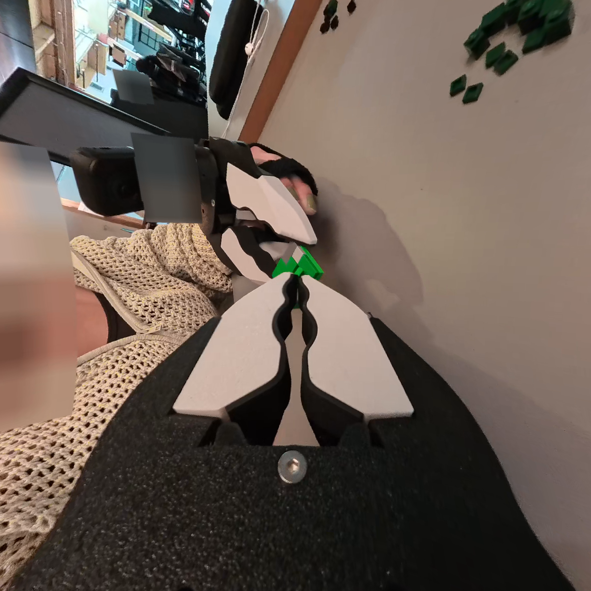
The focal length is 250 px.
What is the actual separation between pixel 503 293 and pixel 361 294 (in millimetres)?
89

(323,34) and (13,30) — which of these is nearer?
(323,34)

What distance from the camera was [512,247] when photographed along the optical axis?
120 mm

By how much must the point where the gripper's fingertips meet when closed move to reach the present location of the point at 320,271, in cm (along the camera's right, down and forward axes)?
(1.4, -0.4, 0.1)

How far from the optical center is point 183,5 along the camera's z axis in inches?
131.08

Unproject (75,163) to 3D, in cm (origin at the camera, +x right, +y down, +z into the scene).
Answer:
(-14.5, -8.7, 16.3)

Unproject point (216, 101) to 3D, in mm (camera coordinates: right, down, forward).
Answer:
(-156, -385, 491)

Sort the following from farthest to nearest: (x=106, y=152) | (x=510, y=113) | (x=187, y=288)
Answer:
(x=187, y=288), (x=106, y=152), (x=510, y=113)

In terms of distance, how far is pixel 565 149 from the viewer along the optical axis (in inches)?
4.33

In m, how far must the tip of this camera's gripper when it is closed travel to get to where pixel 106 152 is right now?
0.16

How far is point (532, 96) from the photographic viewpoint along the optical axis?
0.401 ft

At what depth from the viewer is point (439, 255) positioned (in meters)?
0.15

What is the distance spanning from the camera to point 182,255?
1.352ft

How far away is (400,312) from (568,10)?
0.16 m

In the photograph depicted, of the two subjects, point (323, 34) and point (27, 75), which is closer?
point (323, 34)

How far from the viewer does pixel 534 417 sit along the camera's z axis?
10.6 centimetres

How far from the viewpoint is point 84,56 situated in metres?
4.69

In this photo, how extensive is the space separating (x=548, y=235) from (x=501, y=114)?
0.240 ft

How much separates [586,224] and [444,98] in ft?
0.38

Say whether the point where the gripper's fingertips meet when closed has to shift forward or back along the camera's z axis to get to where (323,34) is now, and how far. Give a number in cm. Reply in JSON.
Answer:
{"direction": "forward", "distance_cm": 15.6}

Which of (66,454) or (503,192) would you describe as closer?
(503,192)

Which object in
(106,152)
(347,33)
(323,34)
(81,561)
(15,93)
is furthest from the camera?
(15,93)

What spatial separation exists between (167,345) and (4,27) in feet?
18.83

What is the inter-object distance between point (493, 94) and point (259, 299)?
0.17 metres

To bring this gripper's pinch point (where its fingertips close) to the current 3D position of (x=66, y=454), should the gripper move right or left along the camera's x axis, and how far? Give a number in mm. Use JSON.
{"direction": "left", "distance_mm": 198}

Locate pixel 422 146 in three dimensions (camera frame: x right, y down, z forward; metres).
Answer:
(0.086, -0.101, 0.168)

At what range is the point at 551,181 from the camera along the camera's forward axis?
11.2 cm
